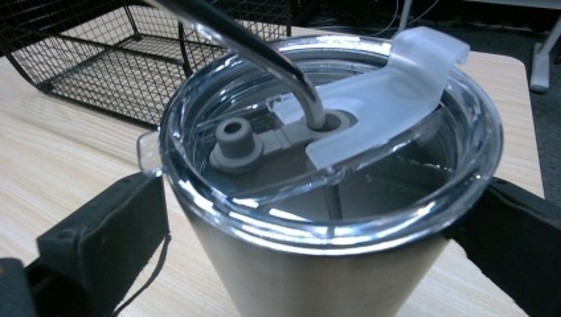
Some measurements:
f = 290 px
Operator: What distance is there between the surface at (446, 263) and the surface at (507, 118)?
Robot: about 20.9cm
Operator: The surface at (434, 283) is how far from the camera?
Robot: about 19.9cm
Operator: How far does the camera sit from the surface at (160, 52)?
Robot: about 49.9cm
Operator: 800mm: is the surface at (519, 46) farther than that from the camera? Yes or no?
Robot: yes
